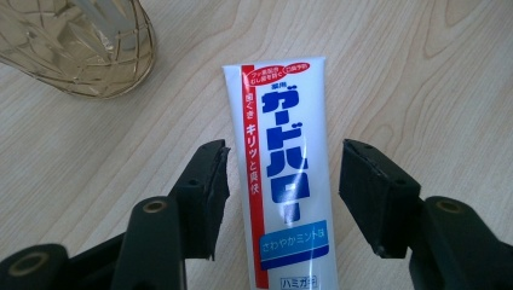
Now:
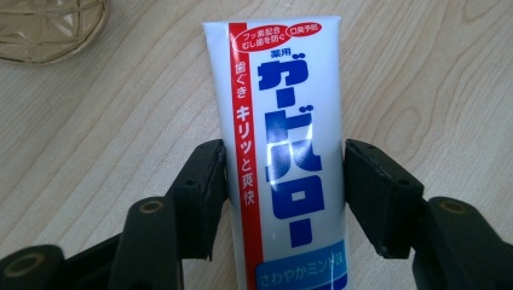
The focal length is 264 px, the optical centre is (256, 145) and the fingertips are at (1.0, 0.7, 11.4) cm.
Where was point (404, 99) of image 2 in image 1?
[379, 118]
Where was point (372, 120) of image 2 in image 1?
[354, 134]
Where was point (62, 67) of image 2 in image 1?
[121, 99]
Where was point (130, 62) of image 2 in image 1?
[169, 94]
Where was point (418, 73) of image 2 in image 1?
[389, 97]
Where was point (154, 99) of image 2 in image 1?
[186, 121]
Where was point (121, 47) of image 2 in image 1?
[163, 84]
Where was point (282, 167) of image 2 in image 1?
[278, 167]
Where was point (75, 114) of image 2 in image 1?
[129, 133]
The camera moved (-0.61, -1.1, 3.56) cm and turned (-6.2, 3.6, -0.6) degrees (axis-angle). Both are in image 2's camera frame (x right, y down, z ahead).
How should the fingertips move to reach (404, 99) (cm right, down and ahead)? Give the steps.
In image 1: (379, 118)
Lens distortion: small
With the camera's turn undone = (379, 118) rotated by (6.2, -3.6, 0.6) degrees = (362, 91)
Parallax in x = 362 - 404 = -42 px
Pixels from centre = 362 - 256 = 106 px
Depth = (focal length · move right - pixels from centre · move ahead) / parallax = (264 · (-0.61) - 106 · 3.56) / (-42) = (-161.04 - 377.36) / (-42) = -538.4 / (-42) = 12.8 cm
Right of the camera = (x - centre x) · depth / focal length = (404 - 256) · 12.8 / 264 = 7.2 cm
Down from the camera = (y - centre y) · depth / focal length = (99 - 145) · 12.8 / 264 = -2.2 cm
Offset = (right, down, depth) - fingertips = (7.2, -2.2, 12.8) - (1.0, 0.7, 11.4) = (6.2, -2.9, 1.4) cm
If I closed now, would that point be between the fingertips? no
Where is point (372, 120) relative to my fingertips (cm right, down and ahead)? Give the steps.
In image 1: (354, 134)
Lens distortion: small
With the camera's turn undone = (354, 134) rotated by (6.2, -3.6, 0.6) degrees = (337, 107)
Parallax in x = 337 - 372 = -35 px
Pixels from centre = 337 - 256 = 81 px
Depth = (focal length · move right - pixels from centre · move ahead) / parallax = (264 · (-0.61) - 81 · 3.56) / (-35) = (-161.04 - 288.36) / (-35) = -449.4 / (-35) = 12.8 cm
Right of the camera = (x - centre x) · depth / focal length = (372 - 256) · 12.8 / 264 = 5.6 cm
Down from the camera = (y - centre y) · depth / focal length = (120 - 145) · 12.8 / 264 = -1.2 cm
Offset = (right, down, depth) - fingertips = (5.6, -1.2, 12.8) - (1.0, 0.7, 11.4) = (4.6, -1.9, 1.4) cm
If I closed now, would that point be between the fingertips? no
